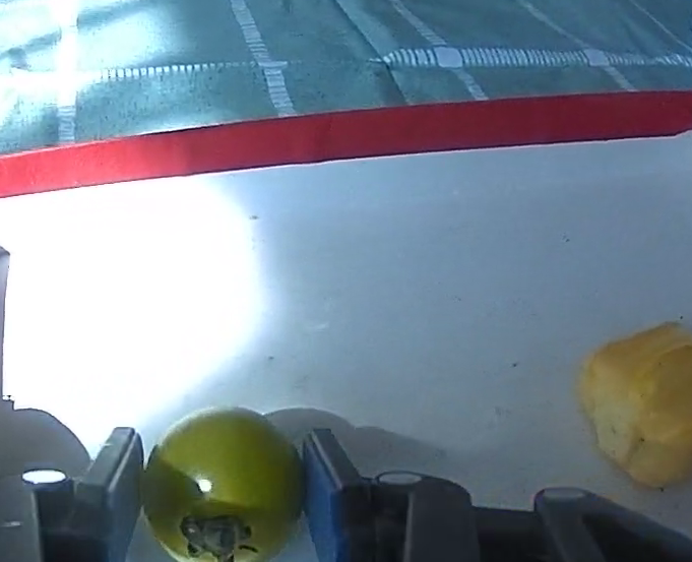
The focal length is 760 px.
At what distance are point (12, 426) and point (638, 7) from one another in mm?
447

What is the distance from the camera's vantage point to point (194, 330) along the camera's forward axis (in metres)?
0.21

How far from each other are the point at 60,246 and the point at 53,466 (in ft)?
0.27

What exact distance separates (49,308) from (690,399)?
0.18m

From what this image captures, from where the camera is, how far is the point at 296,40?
360 millimetres

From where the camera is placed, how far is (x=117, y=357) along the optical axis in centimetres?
19.8

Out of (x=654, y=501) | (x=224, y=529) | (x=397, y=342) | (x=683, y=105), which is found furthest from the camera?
(x=683, y=105)

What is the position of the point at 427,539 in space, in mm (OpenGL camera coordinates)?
(10, -30, -86)

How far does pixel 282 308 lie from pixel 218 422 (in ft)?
0.27

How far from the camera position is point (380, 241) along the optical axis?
0.24 metres

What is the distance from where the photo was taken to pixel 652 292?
0.24 metres

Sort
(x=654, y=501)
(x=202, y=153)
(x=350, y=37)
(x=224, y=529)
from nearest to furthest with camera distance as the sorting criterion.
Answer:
(x=224, y=529) → (x=654, y=501) → (x=202, y=153) → (x=350, y=37)

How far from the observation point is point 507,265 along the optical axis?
0.792 feet

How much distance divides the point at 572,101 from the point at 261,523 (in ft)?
0.66

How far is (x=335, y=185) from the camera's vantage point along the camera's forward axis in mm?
250

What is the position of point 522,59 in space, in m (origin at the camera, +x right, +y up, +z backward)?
(0.091, 0.110, -0.364)

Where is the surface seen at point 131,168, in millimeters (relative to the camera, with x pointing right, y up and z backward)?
(-66, 35, -228)

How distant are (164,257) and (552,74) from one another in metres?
0.22

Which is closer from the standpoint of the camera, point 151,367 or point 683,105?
point 151,367

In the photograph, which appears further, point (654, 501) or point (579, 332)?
point (579, 332)

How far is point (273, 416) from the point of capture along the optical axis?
19.1cm

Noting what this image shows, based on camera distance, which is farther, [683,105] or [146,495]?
[683,105]

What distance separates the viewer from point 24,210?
221mm
